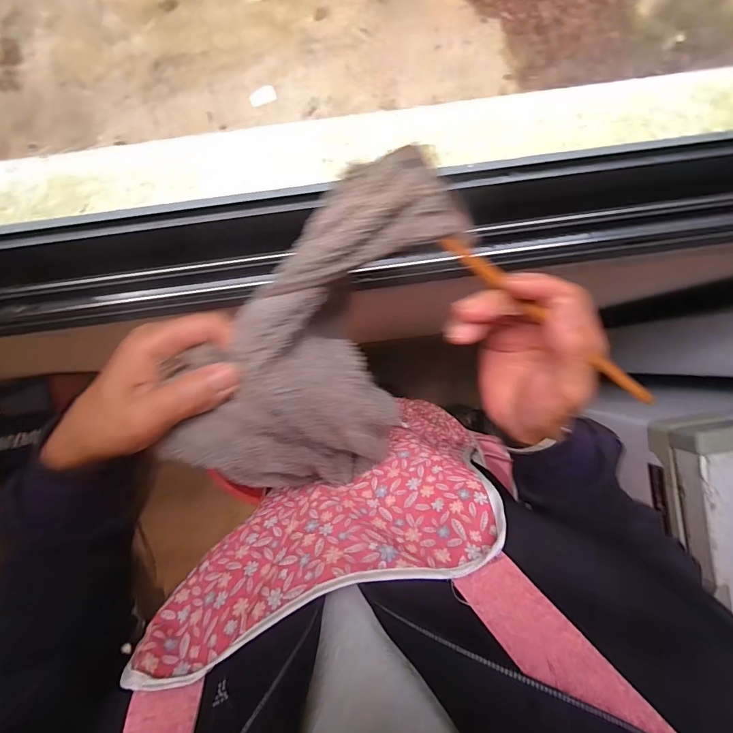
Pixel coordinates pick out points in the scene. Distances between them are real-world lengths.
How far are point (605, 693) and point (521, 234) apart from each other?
1.181ft

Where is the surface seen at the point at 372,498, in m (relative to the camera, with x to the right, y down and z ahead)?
(0.005, 0.099, 0.302)

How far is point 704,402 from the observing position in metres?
0.690

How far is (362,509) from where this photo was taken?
28.6 centimetres

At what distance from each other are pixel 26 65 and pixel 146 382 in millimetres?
2401

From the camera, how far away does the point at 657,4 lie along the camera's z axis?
1714mm

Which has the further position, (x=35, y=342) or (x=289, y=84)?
(x=289, y=84)

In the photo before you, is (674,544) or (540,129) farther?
(540,129)

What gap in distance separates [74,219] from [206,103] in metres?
1.825

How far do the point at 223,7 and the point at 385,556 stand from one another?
91.90 inches

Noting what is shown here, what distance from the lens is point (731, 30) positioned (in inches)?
64.01

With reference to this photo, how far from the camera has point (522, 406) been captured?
280 mm

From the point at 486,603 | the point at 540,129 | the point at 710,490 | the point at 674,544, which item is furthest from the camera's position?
the point at 710,490

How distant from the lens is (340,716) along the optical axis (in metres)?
0.184

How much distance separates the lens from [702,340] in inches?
28.80

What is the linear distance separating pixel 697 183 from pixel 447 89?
1.595 metres

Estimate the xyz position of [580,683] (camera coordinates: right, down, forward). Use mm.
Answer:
(95, 140, 178)

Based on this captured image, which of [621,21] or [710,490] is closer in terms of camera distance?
[710,490]

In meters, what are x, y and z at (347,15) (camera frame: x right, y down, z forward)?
(-0.084, -1.515, 1.737)

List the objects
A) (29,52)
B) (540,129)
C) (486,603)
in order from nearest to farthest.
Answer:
(486,603)
(540,129)
(29,52)

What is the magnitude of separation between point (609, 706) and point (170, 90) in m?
2.277

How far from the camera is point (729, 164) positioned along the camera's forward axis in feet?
1.262

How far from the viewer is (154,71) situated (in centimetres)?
170.8
